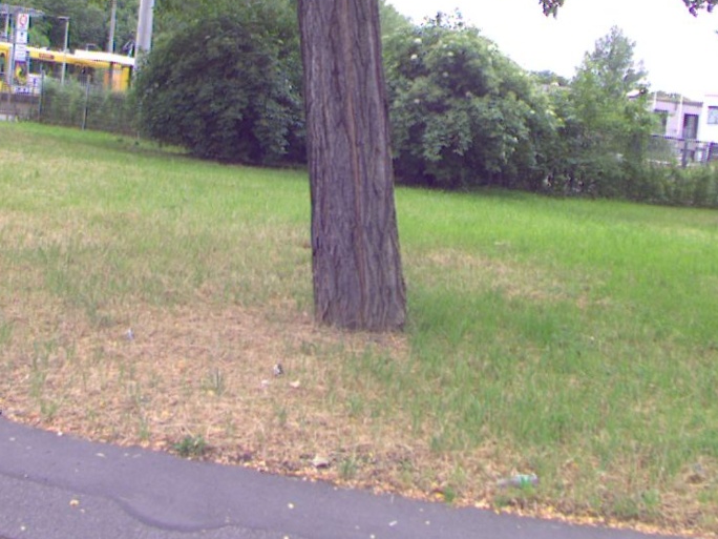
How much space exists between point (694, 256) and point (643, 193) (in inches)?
642

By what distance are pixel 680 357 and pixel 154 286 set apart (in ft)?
12.1

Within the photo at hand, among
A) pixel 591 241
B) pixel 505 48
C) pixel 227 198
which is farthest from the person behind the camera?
pixel 505 48

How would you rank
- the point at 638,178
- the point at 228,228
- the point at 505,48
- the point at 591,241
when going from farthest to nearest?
1. the point at 638,178
2. the point at 505,48
3. the point at 591,241
4. the point at 228,228

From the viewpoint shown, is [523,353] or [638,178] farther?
[638,178]

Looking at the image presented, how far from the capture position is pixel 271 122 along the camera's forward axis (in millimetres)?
25476

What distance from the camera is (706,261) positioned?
13.5 metres

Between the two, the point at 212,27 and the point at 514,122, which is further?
the point at 212,27

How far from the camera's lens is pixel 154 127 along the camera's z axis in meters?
27.8

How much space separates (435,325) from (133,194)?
7.55 m

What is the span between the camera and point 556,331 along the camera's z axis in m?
7.36

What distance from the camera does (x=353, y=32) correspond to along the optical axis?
636cm

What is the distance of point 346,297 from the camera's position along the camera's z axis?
264 inches

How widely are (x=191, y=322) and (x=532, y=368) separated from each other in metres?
2.15

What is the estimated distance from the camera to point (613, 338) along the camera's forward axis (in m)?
7.56

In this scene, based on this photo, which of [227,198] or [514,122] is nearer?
[227,198]

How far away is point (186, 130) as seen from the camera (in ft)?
88.9

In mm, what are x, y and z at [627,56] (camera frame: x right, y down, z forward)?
(18334, -14053, 70211)

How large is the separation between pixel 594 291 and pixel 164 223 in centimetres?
441

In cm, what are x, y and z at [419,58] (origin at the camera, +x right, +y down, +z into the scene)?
(143, -480, 2416)

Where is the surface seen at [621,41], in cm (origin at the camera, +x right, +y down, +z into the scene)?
(1767, -1474, 6888)

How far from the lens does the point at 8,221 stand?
10046mm

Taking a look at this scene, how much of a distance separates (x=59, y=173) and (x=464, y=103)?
1073cm
